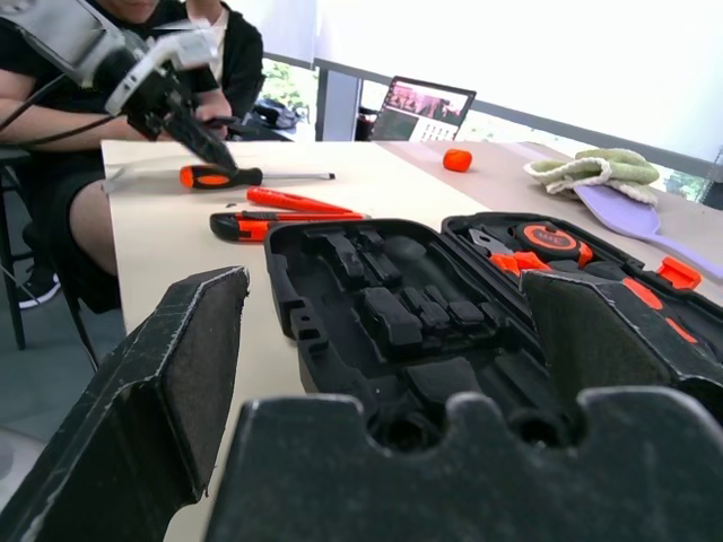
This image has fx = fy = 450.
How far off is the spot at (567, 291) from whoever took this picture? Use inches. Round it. 3 in or so.
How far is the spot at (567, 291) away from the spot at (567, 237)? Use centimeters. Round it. approx 34 cm
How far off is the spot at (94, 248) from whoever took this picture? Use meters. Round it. About 0.75 m from the camera.
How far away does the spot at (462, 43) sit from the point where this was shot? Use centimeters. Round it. Roughly 102 cm.
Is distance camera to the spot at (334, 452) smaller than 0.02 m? Nope.
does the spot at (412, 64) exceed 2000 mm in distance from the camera Nope.
